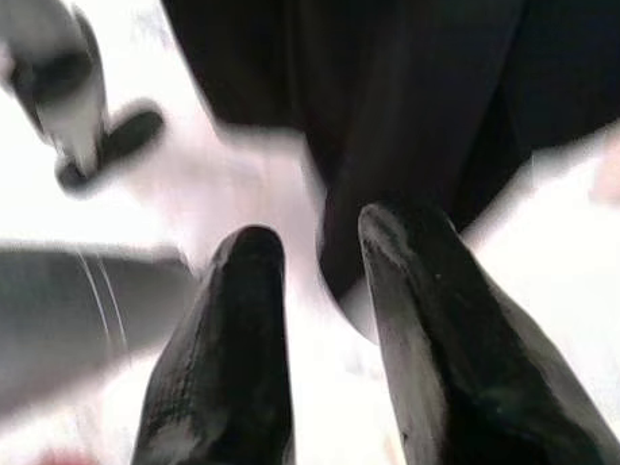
1. please estimate depth for point (120, 204)
I need it in centimetres. Don't use digits.
eighty centimetres
2. hey which is further back, point (596, 214) or point (137, 315)
point (596, 214)
3. Range to point (146, 103), in centimetres? Don't use digits.
eighty-one centimetres
4. What's the distance from my viewpoint to point (126, 148), in centimetres? Don't use digits.
seventy-nine centimetres
5. Please report the distance between the lens and point (35, 464). I need it in centimetres. Don't use digits.
eighty-two centimetres
6. Could you tell me how far apart point (145, 229) and point (137, 315) really are, in centimetres? Don't use digits.
forty-nine centimetres
7. What is the distance between the camera and point (145, 229), in centimetres? Don't use digits.
seventy-nine centimetres
